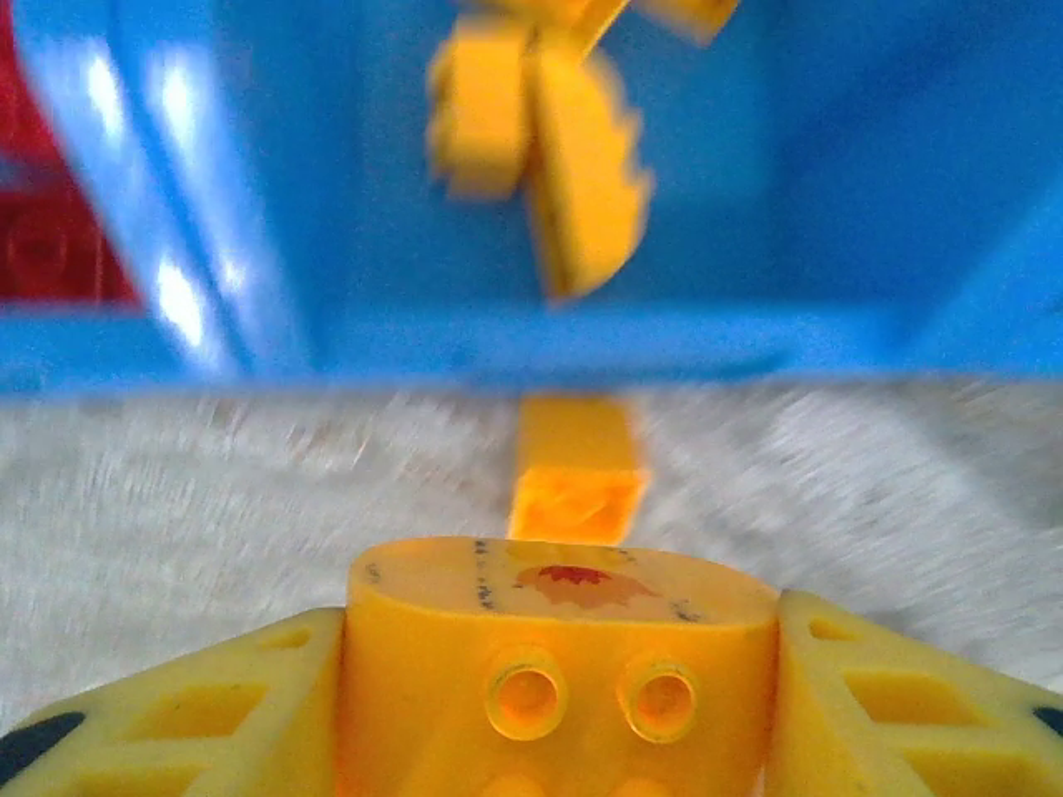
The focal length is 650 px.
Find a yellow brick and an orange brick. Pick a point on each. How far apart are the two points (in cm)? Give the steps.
Yellow brick: at (562, 581), depth ≈ 8.3 cm
Orange brick: at (577, 484), depth ≈ 16.9 cm
Offset across the image ≈ 0.7 cm
Depth offset = 16.9 − 8.3 = 8.6 cm
Total distance = √(offset across the image² + depth offset²) = √(0.7² + 8.6²) = 8.6 cm
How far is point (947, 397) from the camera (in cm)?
21.2
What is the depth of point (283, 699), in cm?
6.5
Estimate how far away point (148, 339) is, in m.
0.128
